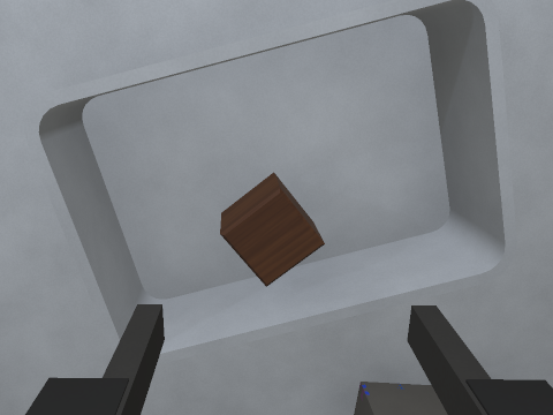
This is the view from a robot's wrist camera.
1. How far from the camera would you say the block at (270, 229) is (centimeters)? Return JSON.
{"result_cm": 20.8}
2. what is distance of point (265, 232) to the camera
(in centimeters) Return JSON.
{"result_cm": 20.8}
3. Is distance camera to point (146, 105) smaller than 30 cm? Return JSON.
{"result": true}
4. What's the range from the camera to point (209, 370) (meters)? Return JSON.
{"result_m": 0.271}
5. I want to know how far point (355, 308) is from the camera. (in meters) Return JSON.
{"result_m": 0.204}
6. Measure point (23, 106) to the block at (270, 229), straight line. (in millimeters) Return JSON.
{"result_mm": 135}
